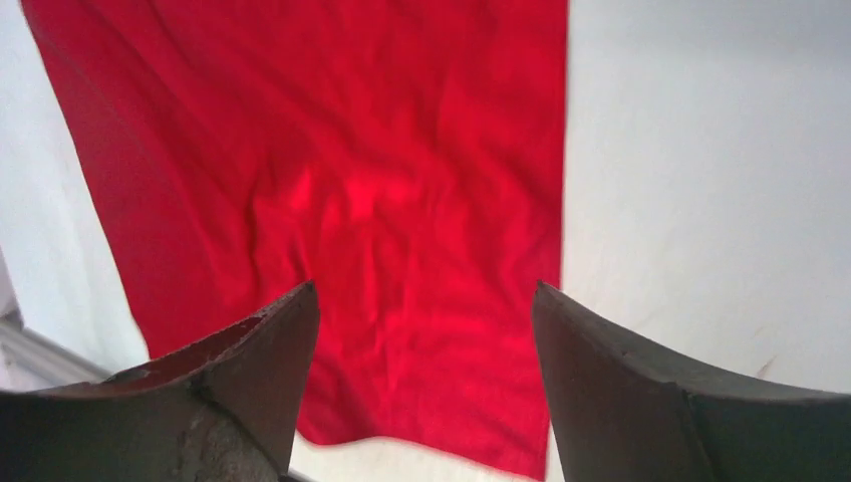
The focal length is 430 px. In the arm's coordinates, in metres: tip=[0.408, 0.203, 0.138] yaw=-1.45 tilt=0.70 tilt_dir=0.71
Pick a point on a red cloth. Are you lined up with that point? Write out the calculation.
Red cloth: pixel (317, 140)
Where the gripper would land if lowered vertically: (514, 209)
Gap right in the picture ≈ -0.139 m
Gap up in the picture ≈ 0.034 m
Picture right, in the arm's axes = (cos(yaw), sin(yaw)) = (cos(-1.45), sin(-1.45)) = (0.121, -0.993)
Picture up, in the arm's axes = (-sin(yaw), cos(yaw)) = (0.993, 0.121)
Move = gap right × picture right + gap up × picture up = -0.139 × (0.121, -0.993) + 0.034 × (0.993, 0.121) = (0.017, 0.142) m
Target = tip + move = (0.408, 0.203) + (0.017, 0.142) = (0.425, 0.345) m
Length of the move = √(0.017² + 0.142²) = 0.143 m
Lined up (within 0.02 m)? 0.143 ≥ 0.02, so no
